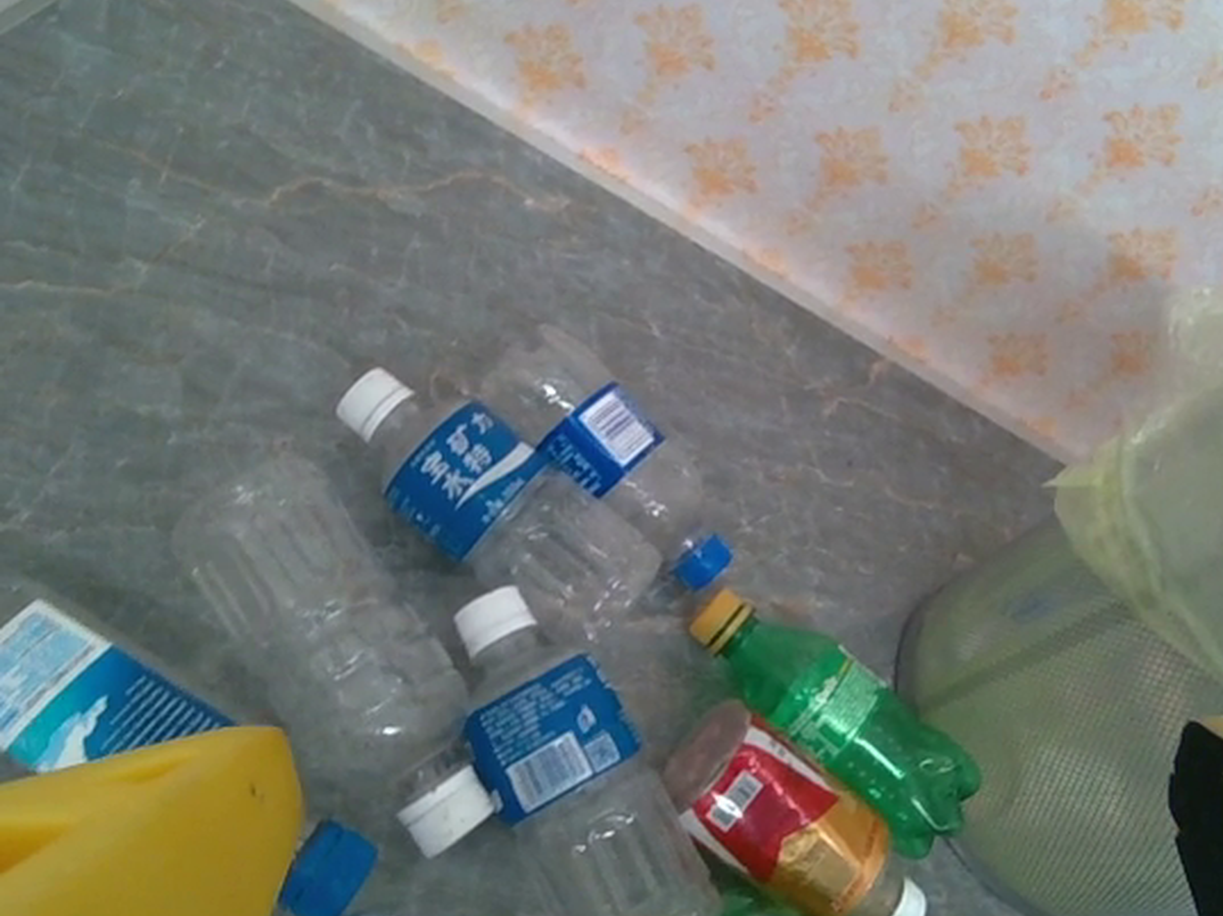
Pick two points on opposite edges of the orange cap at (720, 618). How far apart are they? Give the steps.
Real size ≈ 3.1 cm
Endpoints: (699, 643), (740, 597)
Apparent size = √((740 − 699)² + (643 − 597)²) = 62 px
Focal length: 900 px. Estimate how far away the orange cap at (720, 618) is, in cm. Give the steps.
Depth = focal length × real size ÷ apparent size = 900 × 3.1 ÷ 62 = 45.0 cm
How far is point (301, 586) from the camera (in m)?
0.335
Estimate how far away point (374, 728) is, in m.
0.330
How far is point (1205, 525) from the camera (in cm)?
35.2
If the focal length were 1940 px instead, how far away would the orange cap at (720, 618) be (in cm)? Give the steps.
Depth = focal length × real size ÷ apparent size = 1940 × 3.1 ÷ 62 = 97.0 cm
